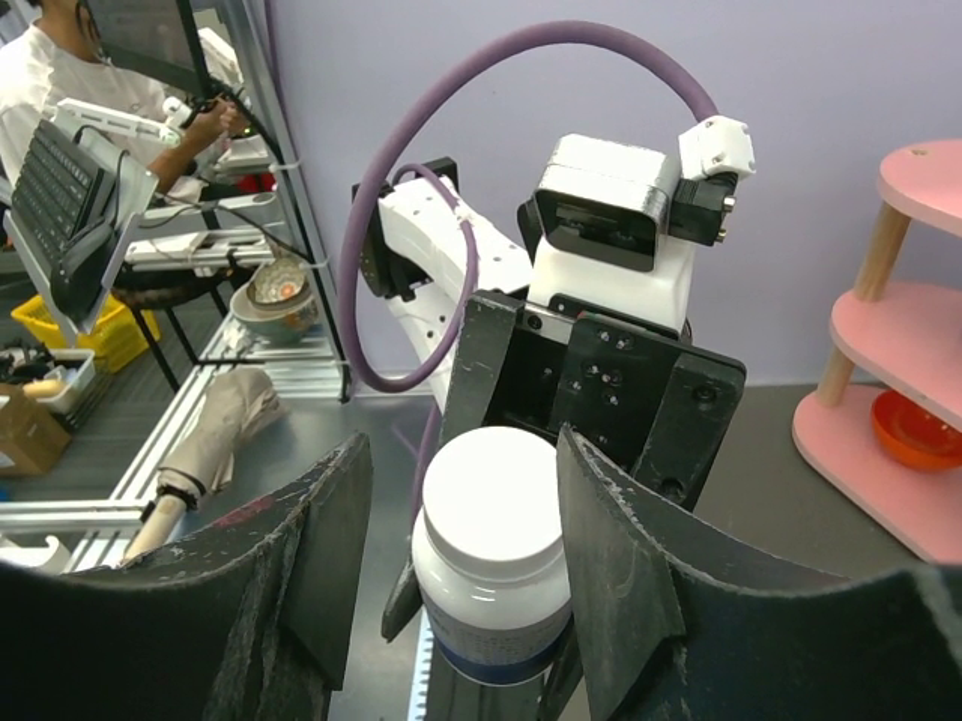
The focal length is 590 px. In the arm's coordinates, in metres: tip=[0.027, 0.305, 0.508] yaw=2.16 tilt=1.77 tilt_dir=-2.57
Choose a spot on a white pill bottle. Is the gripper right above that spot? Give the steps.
White pill bottle: pixel (486, 541)
Going straight down, the gripper lands at: (468, 465)
Gap right in the image ≈ 0.003 m
Gap up in the image ≈ -0.020 m
Image right, in the arm's axes = (cos(yaw), sin(yaw)) = (cos(2.16), sin(2.16)) = (-0.556, 0.831)
Image up, in the arm's axes = (-sin(yaw), cos(yaw)) = (-0.831, -0.556)
Move = gap right × image right + gap up × image up = 0.003 × (-0.556, 0.831) + (-0.020) × (-0.831, -0.556) = (0.015, 0.014) m
New position = tip + move = (0.027, 0.305) + (0.015, 0.014) = (0.042, 0.319) m
Length of the move = √(0.015² + 0.014²) = 0.021 m
Lined up (within 0.02 m)? 0.021 ≥ 0.02, so no
